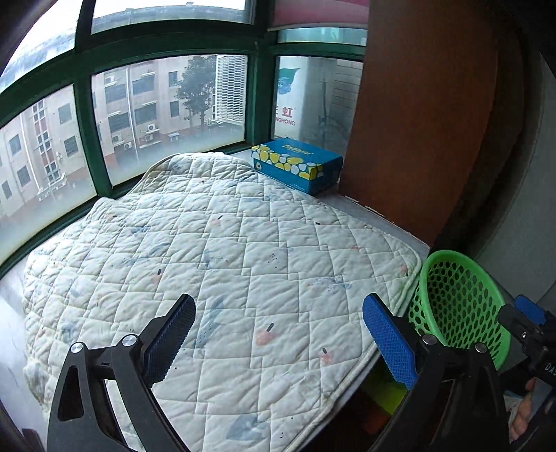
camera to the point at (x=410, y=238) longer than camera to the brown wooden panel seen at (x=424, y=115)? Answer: yes
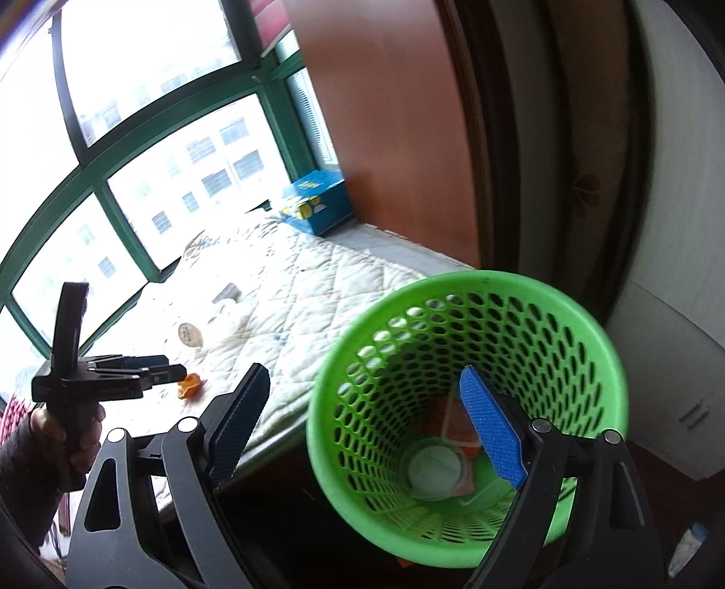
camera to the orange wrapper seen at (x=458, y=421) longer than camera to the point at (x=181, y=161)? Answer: no
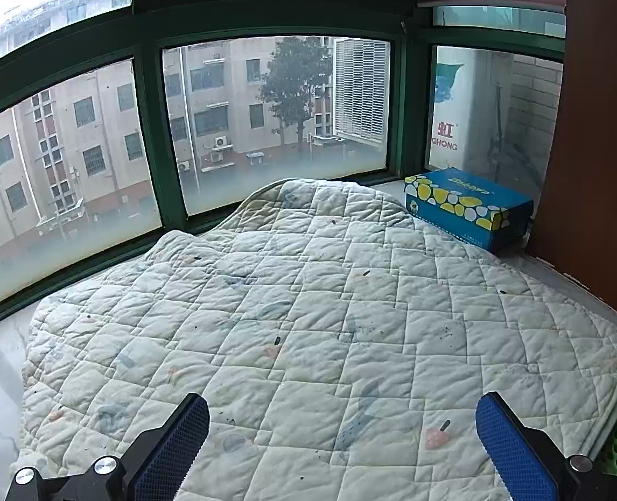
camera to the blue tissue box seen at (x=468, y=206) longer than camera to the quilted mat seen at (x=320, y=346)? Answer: yes
